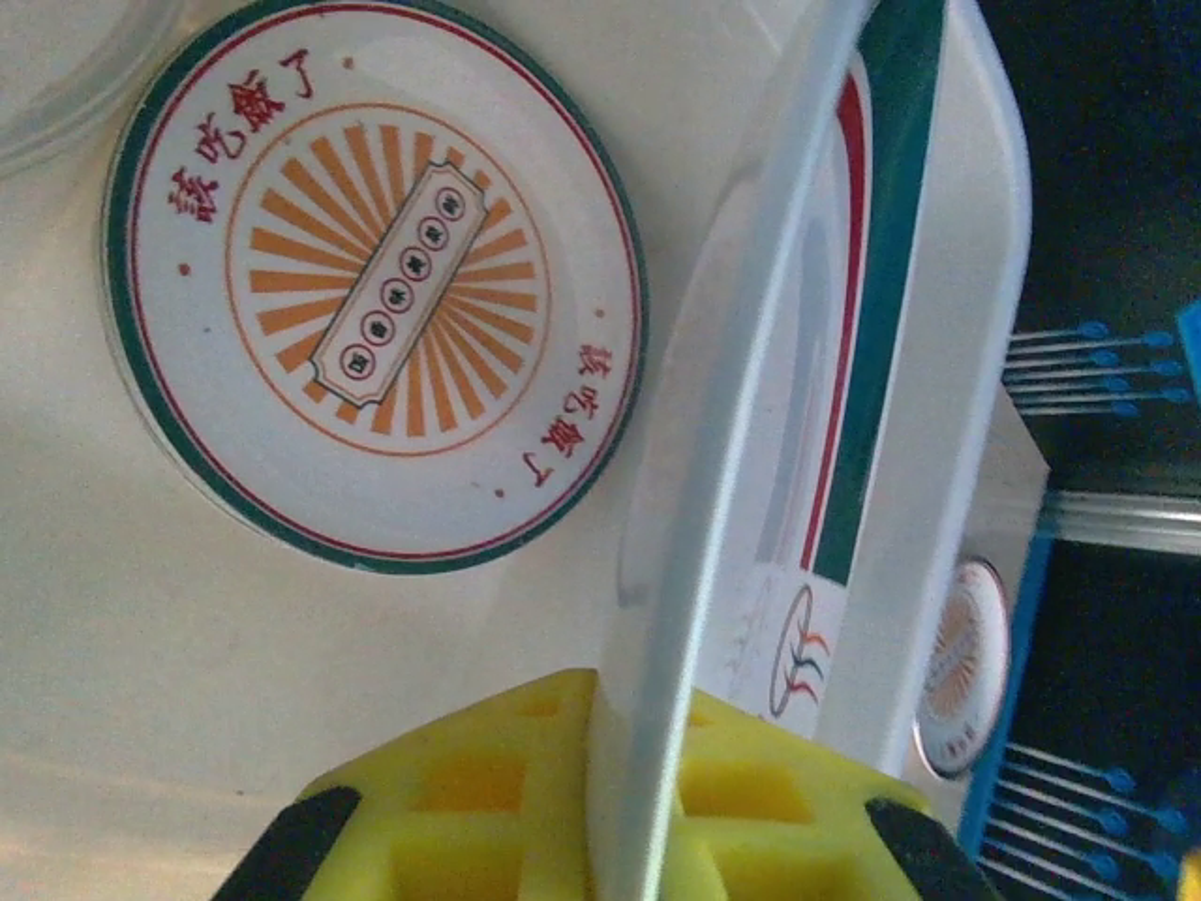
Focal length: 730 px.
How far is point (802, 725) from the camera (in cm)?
18.7
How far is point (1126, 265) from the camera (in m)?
0.510
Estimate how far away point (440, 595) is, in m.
0.286
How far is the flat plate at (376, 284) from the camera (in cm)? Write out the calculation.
True size ≈ 17.5 cm
Edge pixels: (107, 283), (642, 290)
Size in pixels = sqrt((642 - 107)^2 + (290 - 283)^2) = 535 px
Distance = focal length * true size / size in pixels = 730 * 17.5 / 535 = 23.9 cm
